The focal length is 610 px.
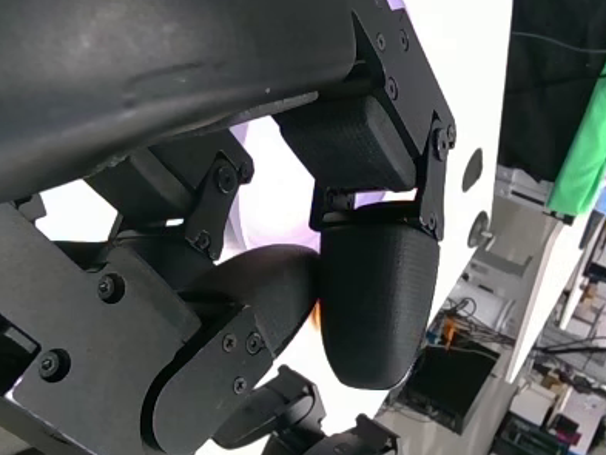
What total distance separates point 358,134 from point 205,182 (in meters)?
0.034

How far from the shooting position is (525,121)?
1.020 meters

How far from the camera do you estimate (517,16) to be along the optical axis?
2.954ft

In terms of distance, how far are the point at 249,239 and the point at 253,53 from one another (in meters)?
0.318

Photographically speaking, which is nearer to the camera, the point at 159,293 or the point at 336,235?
the point at 159,293

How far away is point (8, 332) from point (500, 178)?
3.717 ft

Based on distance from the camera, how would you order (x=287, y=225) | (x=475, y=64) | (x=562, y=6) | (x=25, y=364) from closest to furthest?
(x=25, y=364)
(x=287, y=225)
(x=475, y=64)
(x=562, y=6)

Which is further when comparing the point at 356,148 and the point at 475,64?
the point at 475,64

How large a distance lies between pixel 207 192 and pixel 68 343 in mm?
55

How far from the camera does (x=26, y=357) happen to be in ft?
0.257

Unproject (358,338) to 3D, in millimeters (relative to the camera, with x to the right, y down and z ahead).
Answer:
(12, 23, 129)

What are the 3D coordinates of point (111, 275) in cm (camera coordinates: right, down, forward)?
(-2.6, 0.7, 8.7)

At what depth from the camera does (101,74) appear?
6.4cm

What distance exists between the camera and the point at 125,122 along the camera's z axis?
0.223 feet

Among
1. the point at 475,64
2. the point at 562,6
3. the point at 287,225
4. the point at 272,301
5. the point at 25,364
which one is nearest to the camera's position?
the point at 25,364

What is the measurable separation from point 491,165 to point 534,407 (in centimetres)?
437.9

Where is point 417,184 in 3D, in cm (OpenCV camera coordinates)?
(2.5, -0.9, 13.1)

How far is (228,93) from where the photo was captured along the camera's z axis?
7.7 centimetres

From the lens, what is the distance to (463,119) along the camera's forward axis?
646mm

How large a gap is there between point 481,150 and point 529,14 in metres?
0.294

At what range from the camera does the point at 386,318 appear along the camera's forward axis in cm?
12.5

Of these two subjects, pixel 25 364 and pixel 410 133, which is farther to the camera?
pixel 410 133

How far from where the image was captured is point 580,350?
2337 mm
